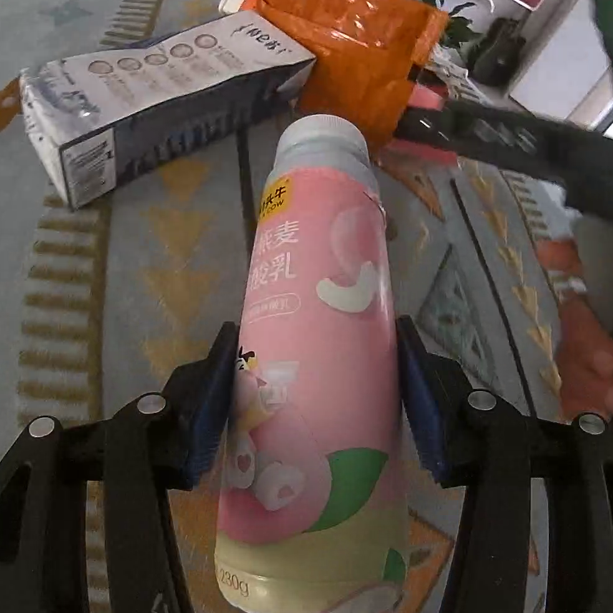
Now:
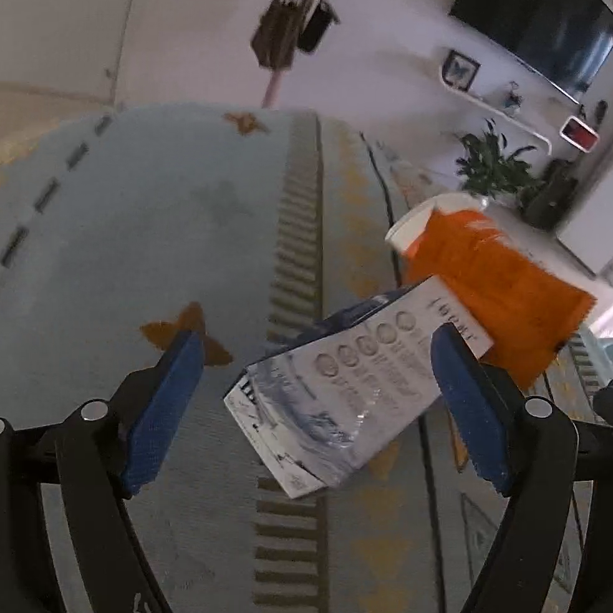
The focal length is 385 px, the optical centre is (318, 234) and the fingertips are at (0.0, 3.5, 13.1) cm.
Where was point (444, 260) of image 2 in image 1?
[272, 0]
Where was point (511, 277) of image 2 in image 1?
[343, 0]
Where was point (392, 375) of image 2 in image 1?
[175, 75]
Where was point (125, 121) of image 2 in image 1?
out of view
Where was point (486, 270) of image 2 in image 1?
[316, 0]
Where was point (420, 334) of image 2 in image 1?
[221, 50]
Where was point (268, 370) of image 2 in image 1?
[39, 70]
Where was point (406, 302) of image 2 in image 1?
[210, 28]
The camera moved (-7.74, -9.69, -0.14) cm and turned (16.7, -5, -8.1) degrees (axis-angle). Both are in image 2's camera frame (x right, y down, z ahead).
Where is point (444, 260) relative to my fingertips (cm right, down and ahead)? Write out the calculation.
In image 1: (272, 0)
Lens distortion: too large to triangulate
Estimated depth ≈ 22.6 cm
Right of the camera ≈ 7.7 cm
Down from the camera ≈ 1.6 cm
Offset = (right, down, depth) − fingertips = (7.7, 1.6, 22.6) − (0.0, 3.5, 13.1) = (7.7, -1.9, 9.5) cm
Between the fingers? no
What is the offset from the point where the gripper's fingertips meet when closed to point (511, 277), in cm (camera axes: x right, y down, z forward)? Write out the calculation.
In image 1: (343, 0)
Lens distortion: too large to triangulate
Estimated depth ≈ 20.2 cm
Right of the camera ≈ 11.1 cm
Down from the camera ≈ 2.5 cm
Offset = (right, down, depth) − fingertips = (11.1, 2.5, 20.2) − (0.0, 3.5, 13.1) = (11.1, -1.0, 7.1) cm
Between the fingers? no
